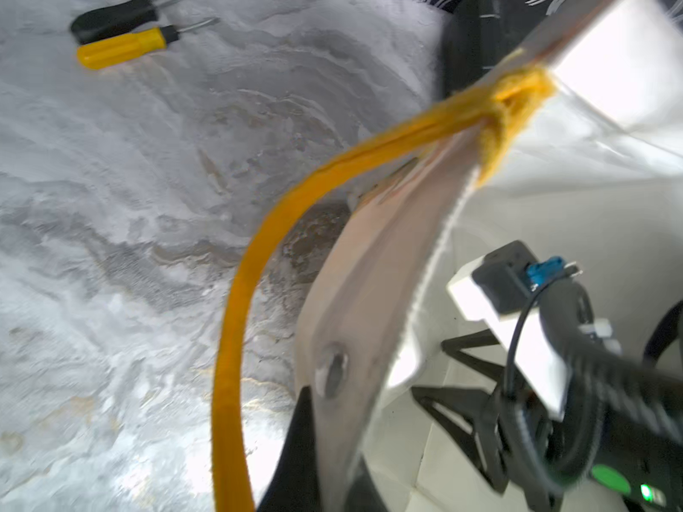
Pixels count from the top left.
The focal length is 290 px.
**Question:** What depth does the camera see the yellow-handled screwdriver at column 121, row 45 at, in meters? Roughly is fine.
**Answer:** 0.24

**Question:** Say whether the point at column 79, row 389 is located less than 0.1m from the camera that shot this. True or false?
**Answer:** false

**Question:** please estimate depth for the point at column 202, row 196
Report lengths in meters. Roughly is fine.
**Answer:** 0.27

**Question:** hey which is further back, the point at column 188, row 104 or the point at column 338, row 115
**Answer:** point at column 338, row 115

**Question:** What's the camera depth reading for the point at column 209, row 111, in meters? Roughly is fine.
**Answer:** 0.28

**Question:** Along the viewing direction, how far away is the point at column 135, row 336, in meters? Roughly is fine.
**Answer:** 0.24

**Question:** I want to know how far the point at column 102, row 470 is from the camera. Report lengths in meters. Roughly is fine.
**Answer:** 0.23

